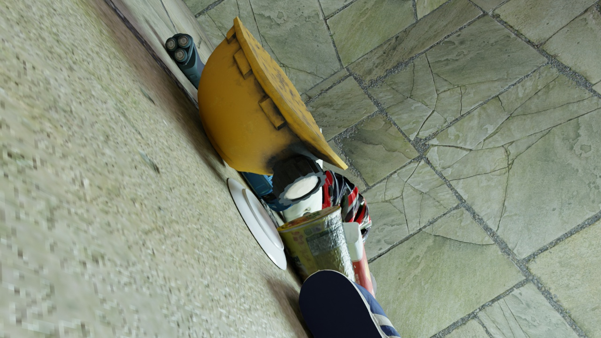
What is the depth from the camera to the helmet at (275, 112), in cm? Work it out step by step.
Opposite edges: (238, 17), (337, 167)
Real span across the view ≈ 24.2 cm
Span in pixels = sqrt((337 - 238)^2 + (167 - 17)^2) = 180 px
Focal length ≈ 430 px
Distance = focal length * real span / span in pixels = 430 * 24.2 / 180 = 57.8 cm
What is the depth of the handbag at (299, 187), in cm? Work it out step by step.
Opposite edges: (321, 159), (286, 221)
Real span across the view ≈ 13.0 cm
Span in pixels = sqrt((321 - 286)^2 + (221 - 159)^2) = 71 px
Distance = focal length * real span / span in pixels = 430 * 13.0 / 71 = 78.7 cm
